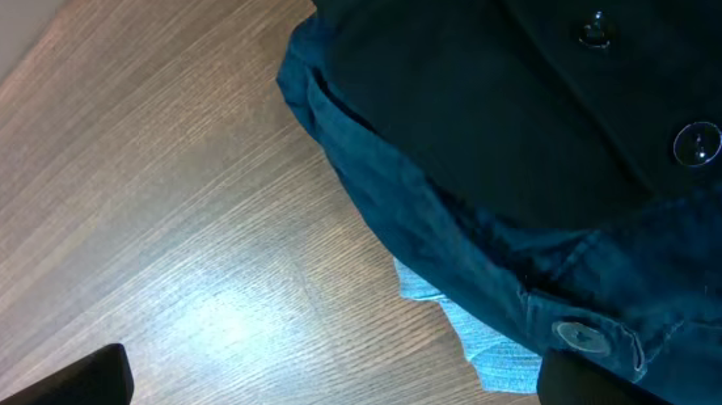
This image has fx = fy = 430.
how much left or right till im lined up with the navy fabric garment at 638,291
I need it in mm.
89 mm to the right, roughly.
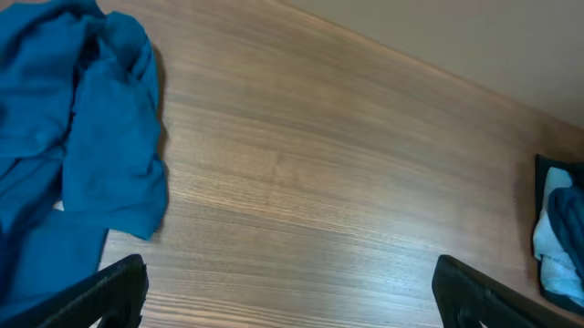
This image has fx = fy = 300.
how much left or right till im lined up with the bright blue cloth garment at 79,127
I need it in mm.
245 mm to the left, roughly.
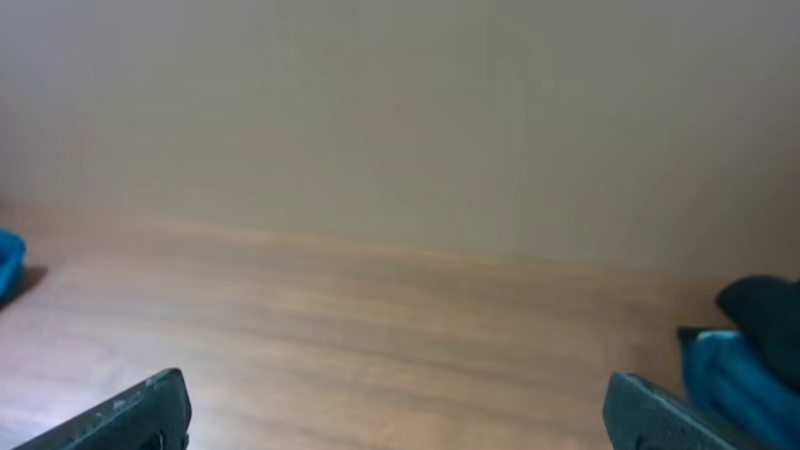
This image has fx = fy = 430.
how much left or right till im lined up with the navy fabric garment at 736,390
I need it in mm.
236 mm to the right, roughly.
